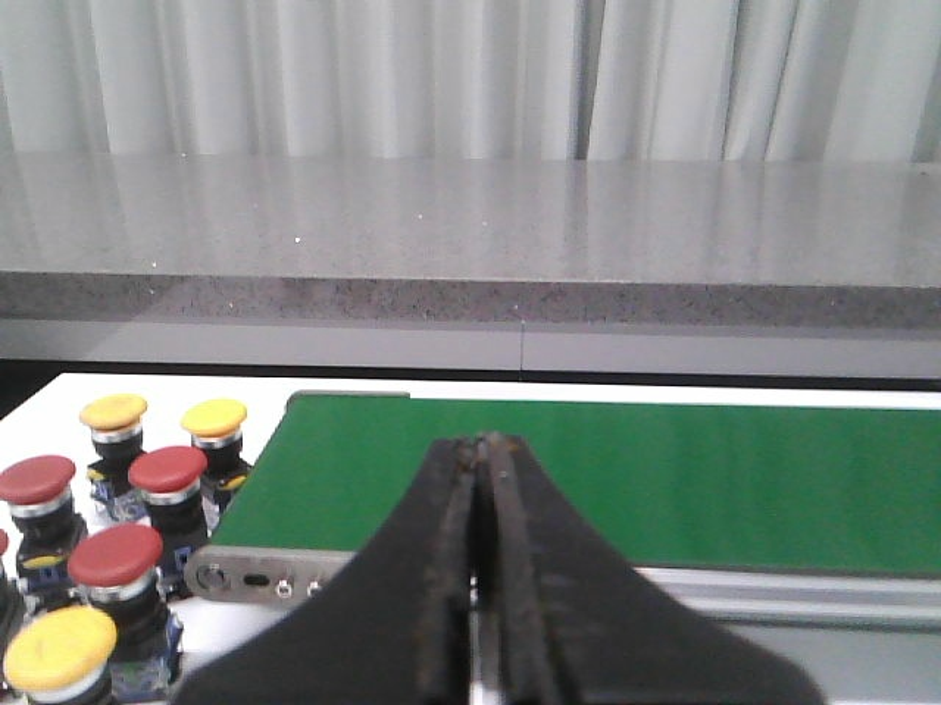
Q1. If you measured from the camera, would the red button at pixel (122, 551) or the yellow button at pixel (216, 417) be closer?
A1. the red button

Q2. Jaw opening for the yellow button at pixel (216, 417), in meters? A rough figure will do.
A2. about 0.04 meters

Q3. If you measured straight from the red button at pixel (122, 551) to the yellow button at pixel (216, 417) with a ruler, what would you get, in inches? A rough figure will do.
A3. about 5 inches

